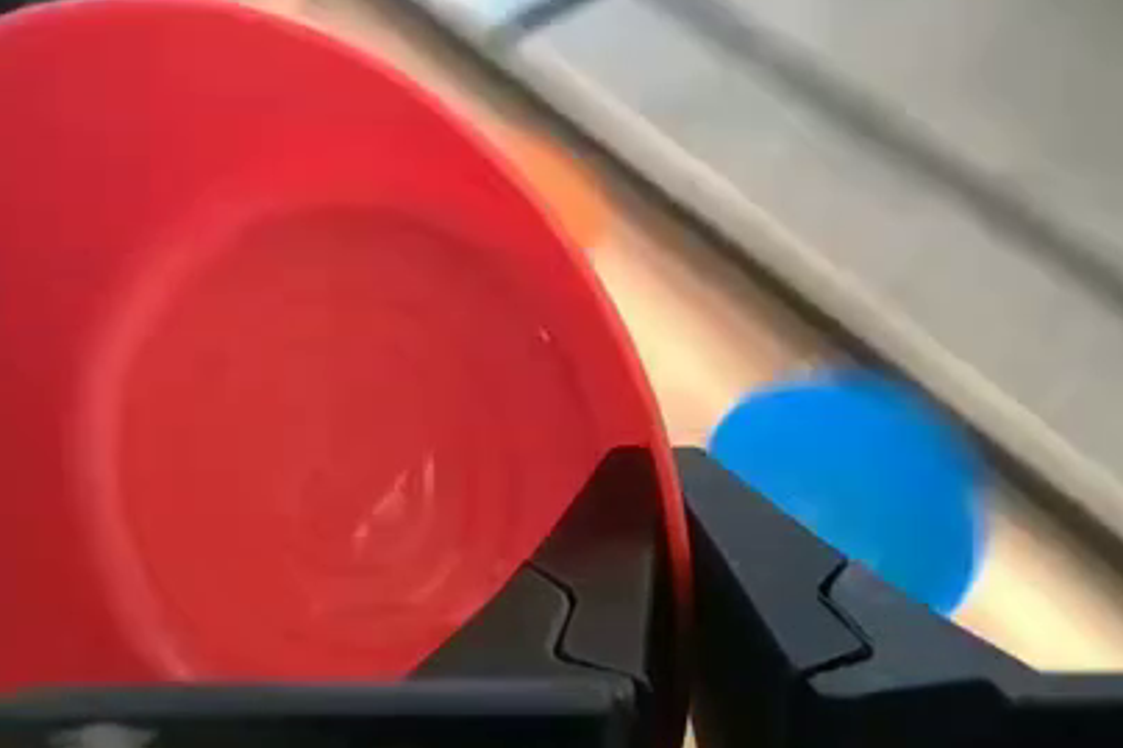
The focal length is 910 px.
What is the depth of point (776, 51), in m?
1.928
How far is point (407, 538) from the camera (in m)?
0.145
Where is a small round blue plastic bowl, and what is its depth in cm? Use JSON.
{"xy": [832, 440], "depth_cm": 41.3}
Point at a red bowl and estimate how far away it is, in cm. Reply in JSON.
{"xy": [184, 376], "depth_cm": 14.6}
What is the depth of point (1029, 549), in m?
0.414
